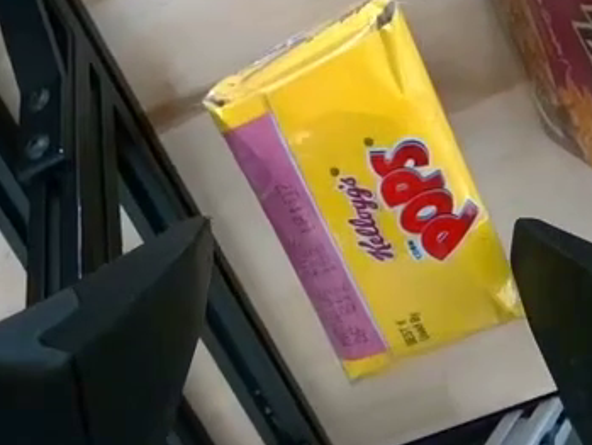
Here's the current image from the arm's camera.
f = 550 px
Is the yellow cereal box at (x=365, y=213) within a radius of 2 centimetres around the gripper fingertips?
yes
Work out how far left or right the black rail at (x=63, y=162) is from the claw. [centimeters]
9.6 left
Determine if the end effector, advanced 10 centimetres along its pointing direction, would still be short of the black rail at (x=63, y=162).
no
